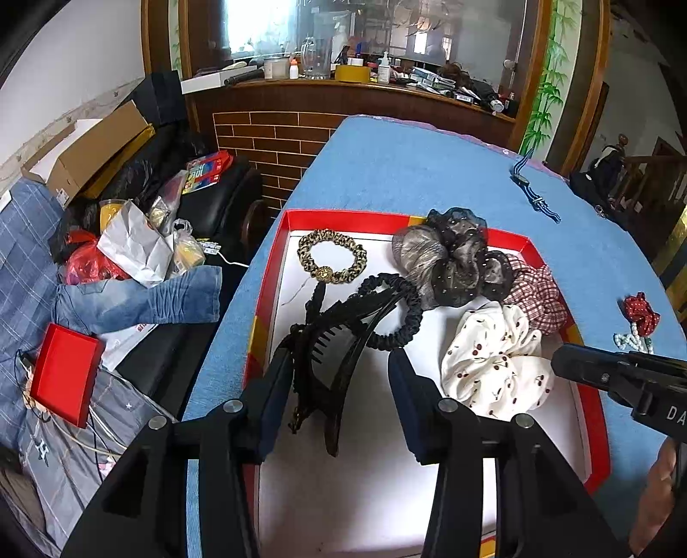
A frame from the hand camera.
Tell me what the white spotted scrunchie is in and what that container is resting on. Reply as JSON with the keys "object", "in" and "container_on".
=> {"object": "white spotted scrunchie", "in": "tray with a red rim", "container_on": "table with a blue covering"}
Estimate the camera's range to pixel (435, 345). Measure in millimetres. Just the number.
=> 178
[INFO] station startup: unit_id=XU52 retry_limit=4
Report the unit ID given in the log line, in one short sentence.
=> The unit ID is XU52.
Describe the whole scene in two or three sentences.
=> A red-rimmed white tray holding hair accessories, including several scrunchies and a black claw clip, sits on a table with a blue covering. To the left, a black sofa is cluttered with a cardboard box, bags and clothes. Behind the table, a wooden ledge with a brick-patterned front holds bottles and other small items beneath a mirror.
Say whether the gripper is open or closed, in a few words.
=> The gripper is open.
Which sits further from the lens, pixel (463, 145) or pixel (288, 294)?
=> pixel (463, 145)
How far into the scene is the black sofa seen at (214, 192), counting from the camera, in millimetres? Just the number.
=> 744
